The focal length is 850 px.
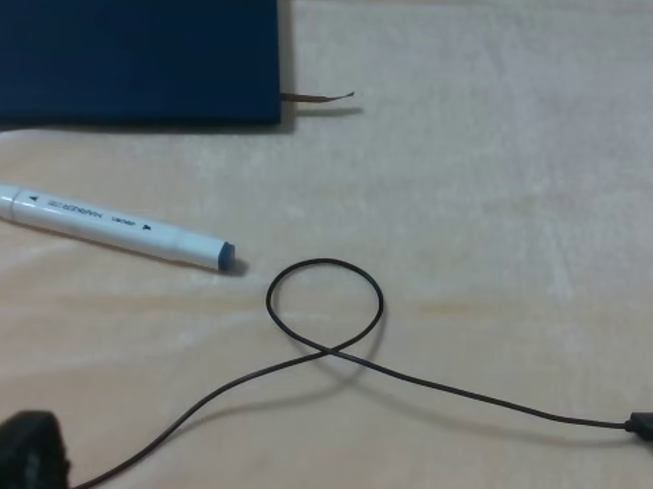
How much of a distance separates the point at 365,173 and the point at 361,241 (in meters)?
0.051

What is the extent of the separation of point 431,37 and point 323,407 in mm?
294

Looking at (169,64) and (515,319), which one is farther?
(169,64)

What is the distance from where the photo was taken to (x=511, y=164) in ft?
1.651

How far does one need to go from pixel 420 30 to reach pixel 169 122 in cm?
18.9

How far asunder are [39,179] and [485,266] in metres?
0.247

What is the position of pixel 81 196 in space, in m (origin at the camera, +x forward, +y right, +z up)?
(0.471, -0.132, 0.026)

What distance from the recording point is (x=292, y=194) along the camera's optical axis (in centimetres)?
47.9

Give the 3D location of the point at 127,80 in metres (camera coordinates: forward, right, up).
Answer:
(0.520, -0.119, 0.099)

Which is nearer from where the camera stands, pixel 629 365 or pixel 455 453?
pixel 455 453

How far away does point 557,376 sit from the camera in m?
0.411

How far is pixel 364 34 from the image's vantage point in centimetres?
57.7

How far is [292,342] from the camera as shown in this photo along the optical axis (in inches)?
16.39

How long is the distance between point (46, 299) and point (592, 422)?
26.8cm

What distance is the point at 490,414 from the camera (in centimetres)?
39.6

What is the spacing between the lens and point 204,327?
419 millimetres

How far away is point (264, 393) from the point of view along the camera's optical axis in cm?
39.7

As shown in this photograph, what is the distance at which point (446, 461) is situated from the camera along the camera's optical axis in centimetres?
37.9

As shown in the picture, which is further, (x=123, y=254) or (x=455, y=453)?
(x=123, y=254)

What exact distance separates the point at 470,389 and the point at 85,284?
0.646 feet

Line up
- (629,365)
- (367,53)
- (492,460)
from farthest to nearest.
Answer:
(367,53) > (629,365) > (492,460)

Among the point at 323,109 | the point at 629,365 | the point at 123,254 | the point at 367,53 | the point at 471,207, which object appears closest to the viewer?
the point at 629,365

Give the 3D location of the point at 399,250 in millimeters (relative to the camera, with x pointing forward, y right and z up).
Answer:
(457, 39, -3)
